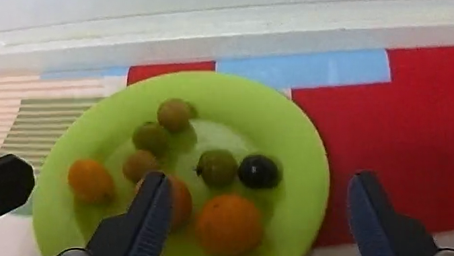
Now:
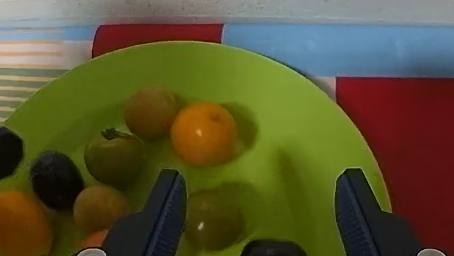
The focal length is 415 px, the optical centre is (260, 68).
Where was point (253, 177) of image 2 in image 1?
[241, 148]
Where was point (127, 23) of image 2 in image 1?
[150, 63]
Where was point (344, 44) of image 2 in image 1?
[296, 67]
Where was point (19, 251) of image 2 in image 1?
[89, 202]
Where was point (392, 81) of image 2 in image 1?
[329, 88]
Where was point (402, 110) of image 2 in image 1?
[336, 104]
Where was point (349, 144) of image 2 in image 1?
[299, 122]
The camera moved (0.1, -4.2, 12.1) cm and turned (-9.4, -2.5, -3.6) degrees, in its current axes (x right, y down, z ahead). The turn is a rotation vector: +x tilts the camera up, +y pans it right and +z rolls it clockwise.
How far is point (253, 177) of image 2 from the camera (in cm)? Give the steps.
Match in image 1: (241, 148)
Lens distortion: small
Corrected for the turn = (241, 148) rotated by (9.4, 2.5, 3.6) degrees = (257, 78)
Shift in y = 78 - 177 = -99 px
Pixels from centre = 78 - 68 = 10 px
Depth = (focal length * move down - pixels from centre * move ahead) / shift = (415 * (-4.2) - 10 * 12.1) / (-99) = (-1743 - 121) / (-99) = -1864 / (-99) = 18.8 cm
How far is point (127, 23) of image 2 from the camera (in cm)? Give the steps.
Match in image 1: (150, 63)
Lens distortion: too large to triangulate
Depth ~ 25.4 cm
